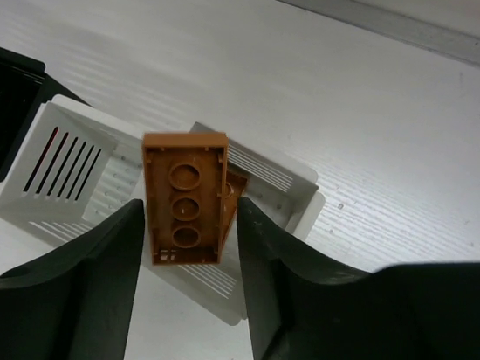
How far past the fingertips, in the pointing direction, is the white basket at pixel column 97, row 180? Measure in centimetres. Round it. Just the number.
10
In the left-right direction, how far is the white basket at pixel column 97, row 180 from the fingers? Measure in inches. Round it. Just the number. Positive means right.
-3
